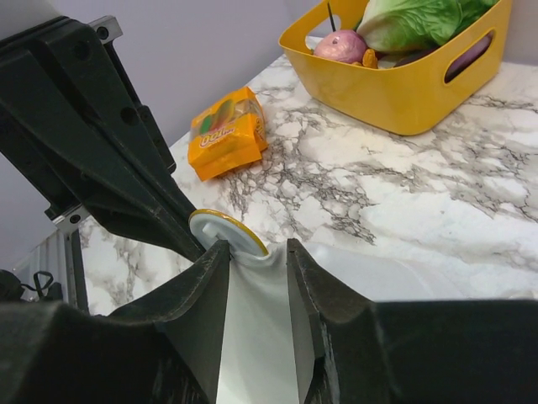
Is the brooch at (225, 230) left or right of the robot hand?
Left.

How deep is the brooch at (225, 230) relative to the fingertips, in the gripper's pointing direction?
5 mm.

